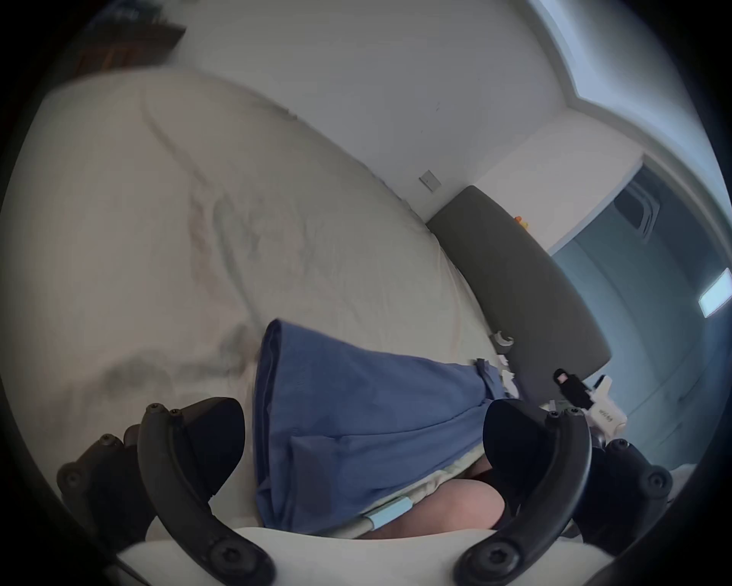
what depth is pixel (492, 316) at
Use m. 1.02
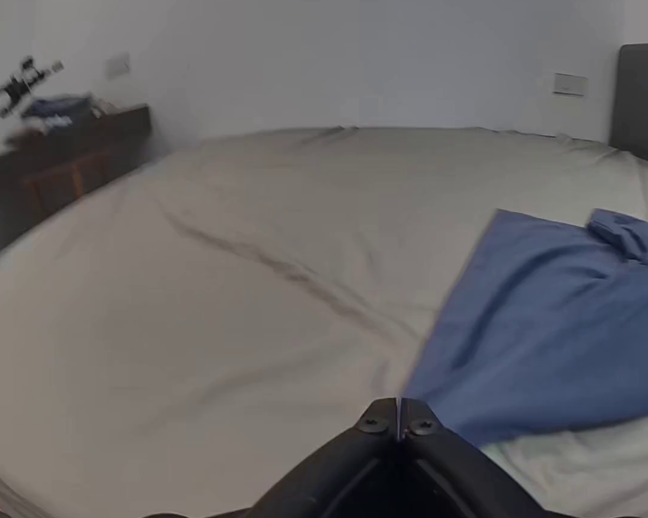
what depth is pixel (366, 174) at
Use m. 0.77
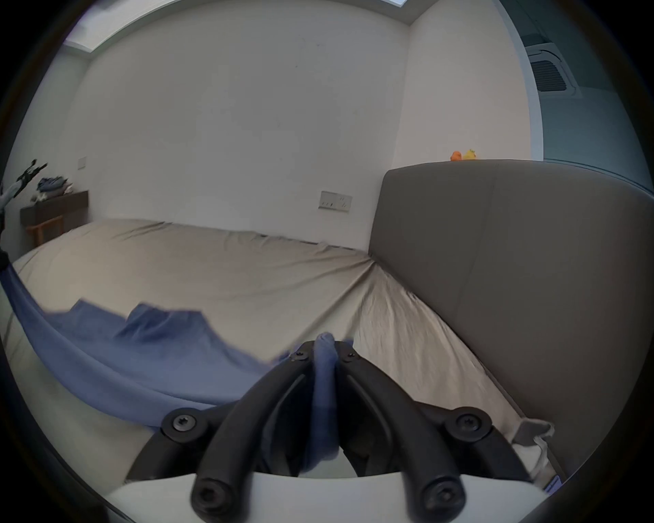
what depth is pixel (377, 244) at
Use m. 1.00
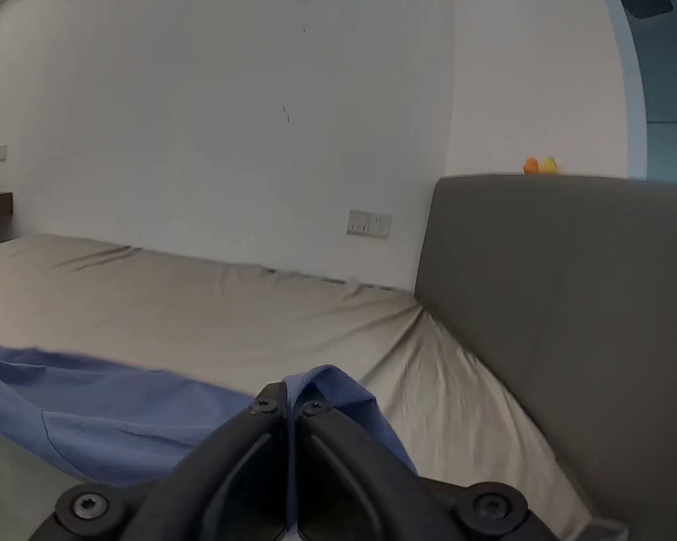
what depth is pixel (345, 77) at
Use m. 0.99
